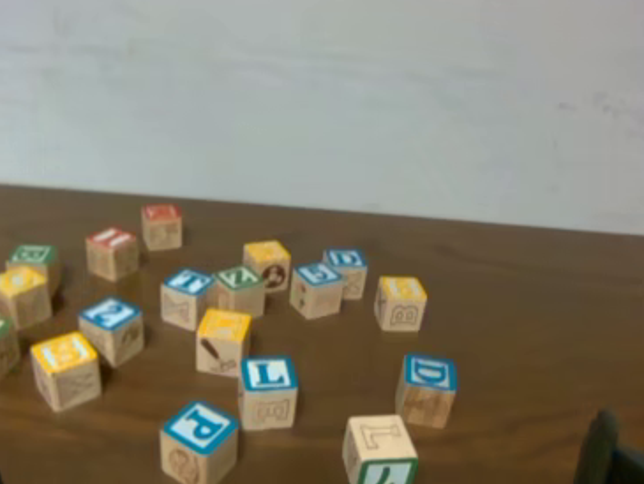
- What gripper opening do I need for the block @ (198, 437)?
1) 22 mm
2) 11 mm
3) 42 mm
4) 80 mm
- 3
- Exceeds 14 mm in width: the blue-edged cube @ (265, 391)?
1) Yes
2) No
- 1
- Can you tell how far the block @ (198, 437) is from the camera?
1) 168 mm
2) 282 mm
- 2
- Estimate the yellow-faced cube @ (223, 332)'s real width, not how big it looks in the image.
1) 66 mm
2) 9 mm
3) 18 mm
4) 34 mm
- 4
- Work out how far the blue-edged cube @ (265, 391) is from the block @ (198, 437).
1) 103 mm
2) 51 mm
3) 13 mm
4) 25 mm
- 2
